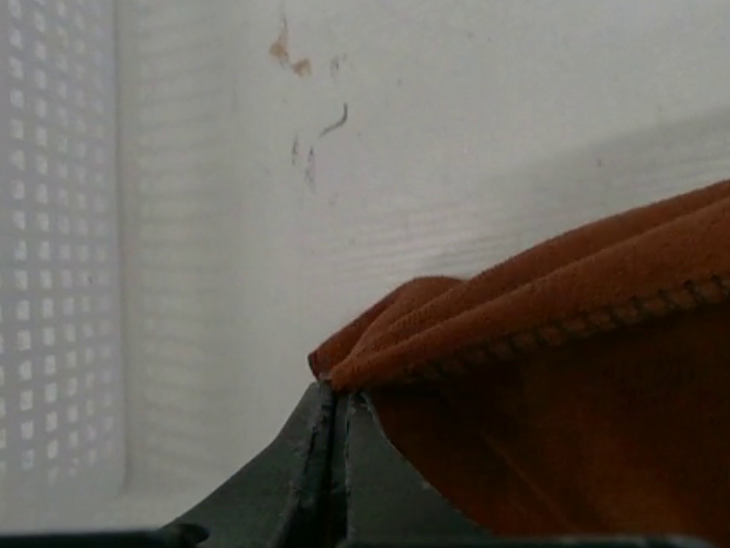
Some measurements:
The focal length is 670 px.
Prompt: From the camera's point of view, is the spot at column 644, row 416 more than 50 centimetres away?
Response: No.

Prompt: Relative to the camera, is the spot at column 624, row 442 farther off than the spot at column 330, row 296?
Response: No.

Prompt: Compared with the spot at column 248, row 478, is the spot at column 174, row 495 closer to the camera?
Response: No.

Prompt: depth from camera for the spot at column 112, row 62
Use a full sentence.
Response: The camera is separated from the spot at column 112, row 62 by 30.0 centimetres.

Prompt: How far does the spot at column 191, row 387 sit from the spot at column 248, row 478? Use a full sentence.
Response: The spot at column 248, row 478 and the spot at column 191, row 387 are 21.3 centimetres apart.

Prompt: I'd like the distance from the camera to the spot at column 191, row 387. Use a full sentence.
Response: The spot at column 191, row 387 sits 29.5 centimetres from the camera.

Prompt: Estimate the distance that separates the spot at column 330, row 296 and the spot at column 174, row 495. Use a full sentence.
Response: The Euclidean distance from the spot at column 330, row 296 to the spot at column 174, row 495 measures 12.0 centimetres.

